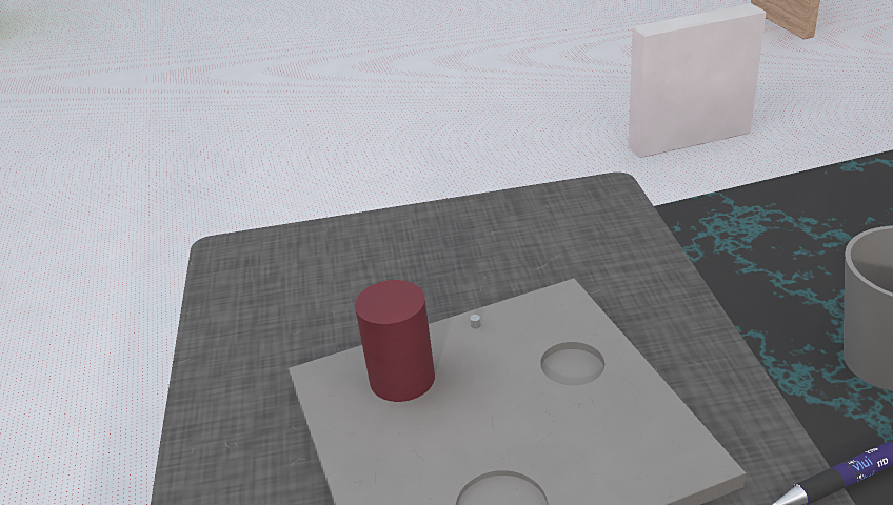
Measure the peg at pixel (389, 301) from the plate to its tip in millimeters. 64
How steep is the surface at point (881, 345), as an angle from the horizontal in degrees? 81
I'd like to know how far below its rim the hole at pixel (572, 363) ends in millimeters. 6
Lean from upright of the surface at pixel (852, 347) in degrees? 9
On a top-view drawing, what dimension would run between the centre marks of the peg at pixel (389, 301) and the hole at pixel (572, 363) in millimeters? 110
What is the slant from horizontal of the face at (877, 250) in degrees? 81
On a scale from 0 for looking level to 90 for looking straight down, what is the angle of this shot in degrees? 35
